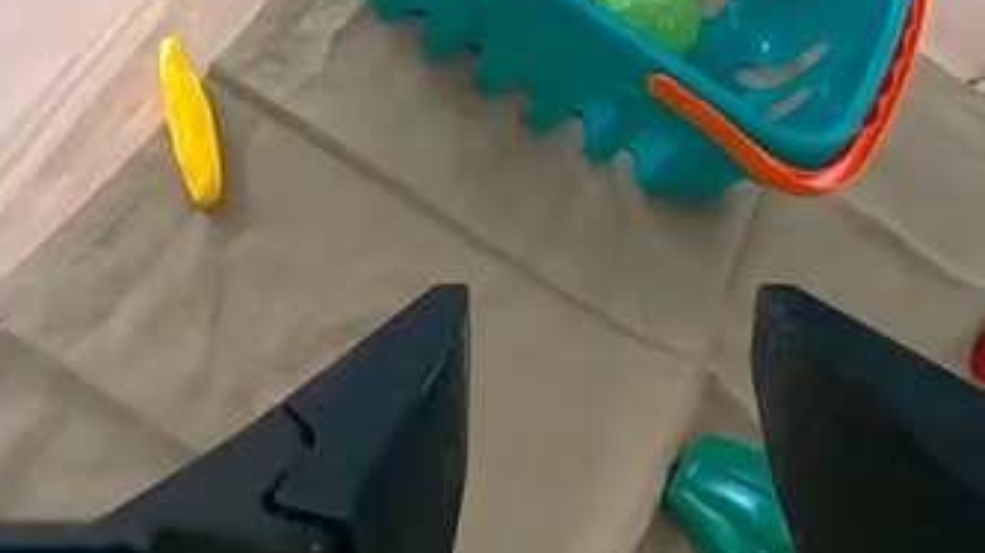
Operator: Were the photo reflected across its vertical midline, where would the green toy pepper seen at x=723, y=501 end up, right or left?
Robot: left
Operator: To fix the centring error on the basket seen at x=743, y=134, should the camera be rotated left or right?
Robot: right
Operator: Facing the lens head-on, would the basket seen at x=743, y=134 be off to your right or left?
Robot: left
